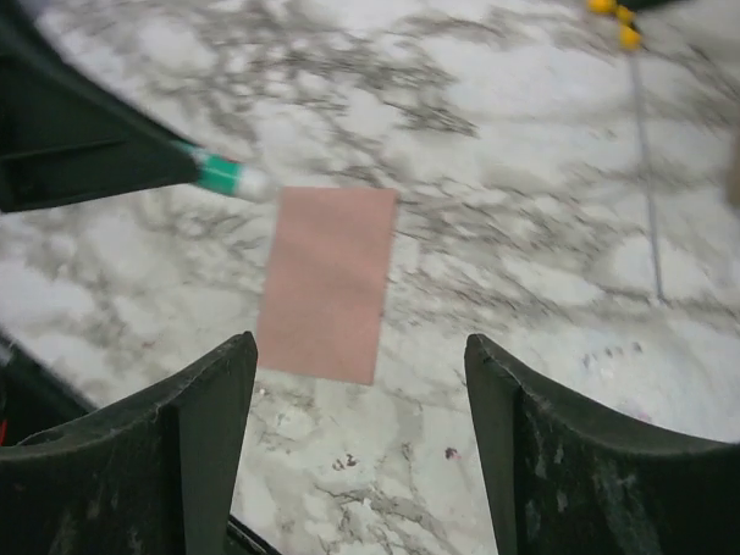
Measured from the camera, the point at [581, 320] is 35 centimetres away.
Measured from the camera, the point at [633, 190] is 36 centimetres away.
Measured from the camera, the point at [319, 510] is 38 centimetres away.
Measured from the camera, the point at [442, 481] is 36 centimetres away.
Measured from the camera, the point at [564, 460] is 7 centimetres away.
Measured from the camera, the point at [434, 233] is 40 centimetres away.
